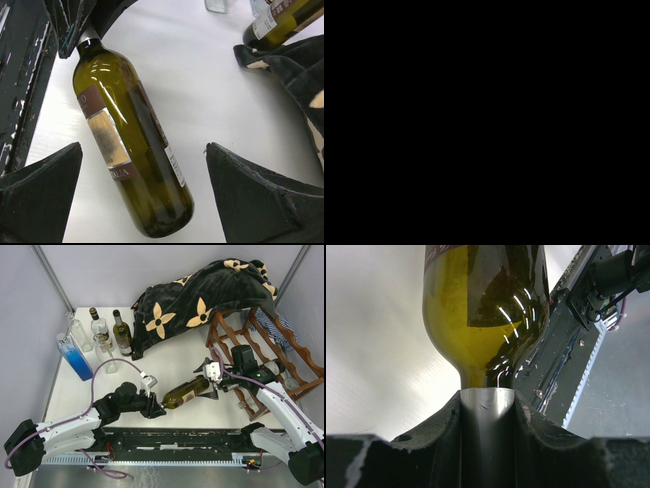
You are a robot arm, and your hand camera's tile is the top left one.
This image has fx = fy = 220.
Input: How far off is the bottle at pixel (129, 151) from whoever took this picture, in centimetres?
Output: 20.8 cm
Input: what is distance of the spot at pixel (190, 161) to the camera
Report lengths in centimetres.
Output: 36.8 cm
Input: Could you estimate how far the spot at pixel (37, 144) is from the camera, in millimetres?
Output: 298 mm
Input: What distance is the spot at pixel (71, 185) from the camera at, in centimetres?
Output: 12.6 cm
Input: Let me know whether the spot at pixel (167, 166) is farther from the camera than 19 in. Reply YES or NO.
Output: NO
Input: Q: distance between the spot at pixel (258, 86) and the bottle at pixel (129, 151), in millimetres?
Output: 360 mm
